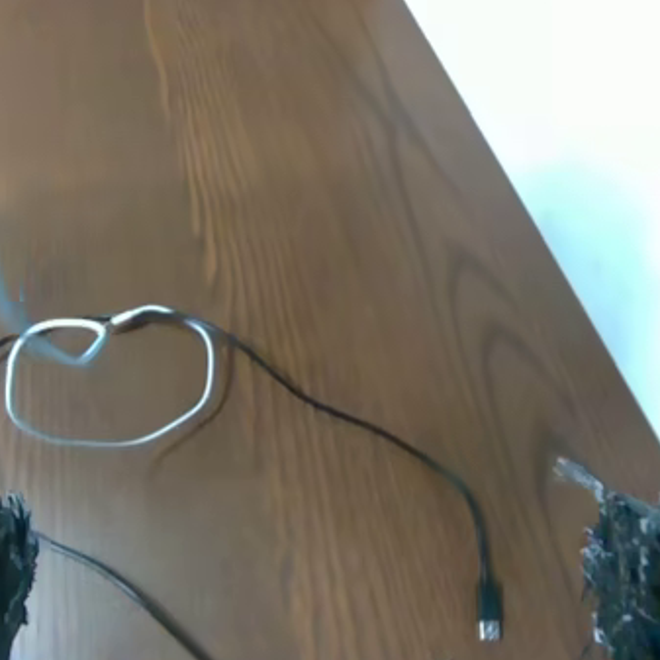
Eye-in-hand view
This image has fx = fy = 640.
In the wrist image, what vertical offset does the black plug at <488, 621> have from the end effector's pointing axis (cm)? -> down 30.6
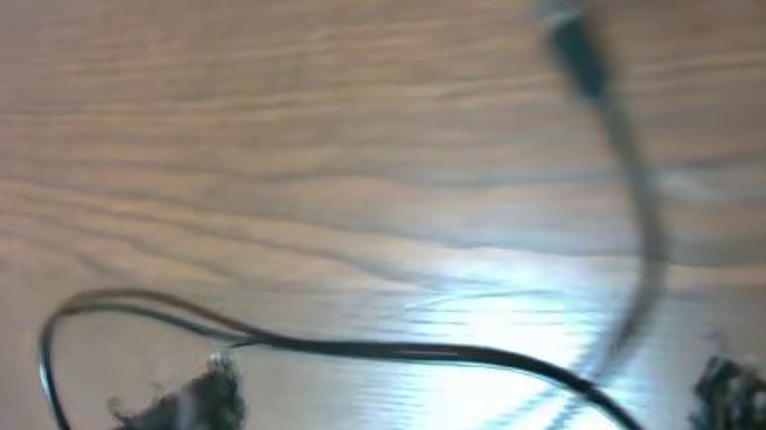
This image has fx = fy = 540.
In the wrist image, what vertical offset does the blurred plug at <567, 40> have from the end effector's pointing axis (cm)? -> up 5.0
